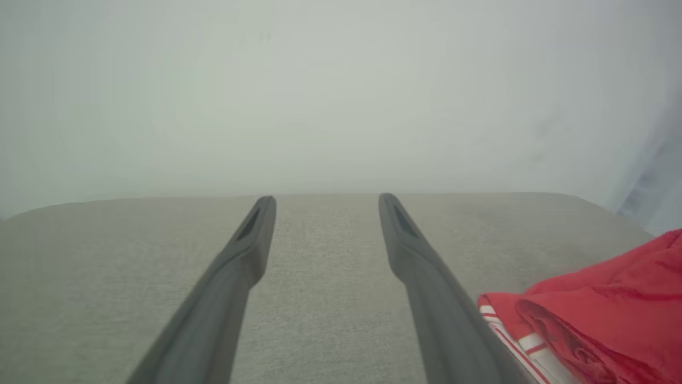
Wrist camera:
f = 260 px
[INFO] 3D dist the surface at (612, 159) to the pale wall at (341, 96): 91.3 cm.
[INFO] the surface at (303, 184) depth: 65.3 cm.
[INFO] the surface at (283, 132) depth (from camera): 58.5 cm.
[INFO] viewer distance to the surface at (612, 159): 80.4 cm.
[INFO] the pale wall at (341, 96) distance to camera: 57.3 cm.
